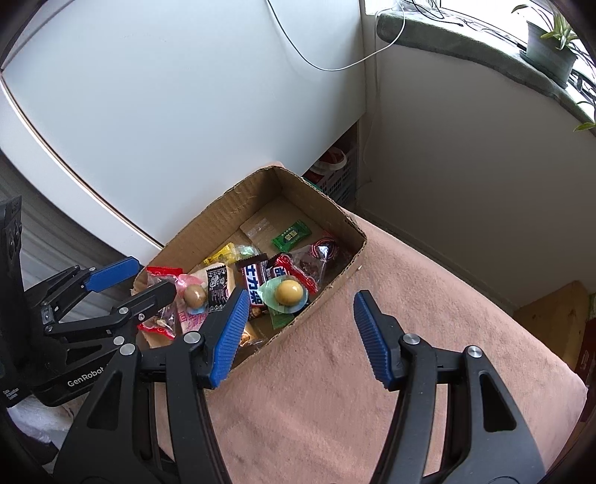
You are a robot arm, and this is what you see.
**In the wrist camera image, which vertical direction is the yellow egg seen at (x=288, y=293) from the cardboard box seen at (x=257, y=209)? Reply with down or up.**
down

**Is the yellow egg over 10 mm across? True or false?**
True.

